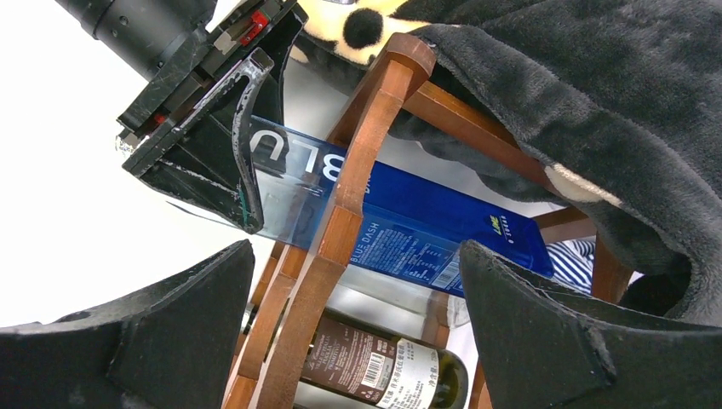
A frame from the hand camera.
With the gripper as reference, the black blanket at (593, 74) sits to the right.
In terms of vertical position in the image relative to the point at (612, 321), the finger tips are further up.
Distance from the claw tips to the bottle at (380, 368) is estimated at 230 mm.
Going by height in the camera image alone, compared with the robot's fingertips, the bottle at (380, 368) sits lower.
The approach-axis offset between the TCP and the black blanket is 104 mm.
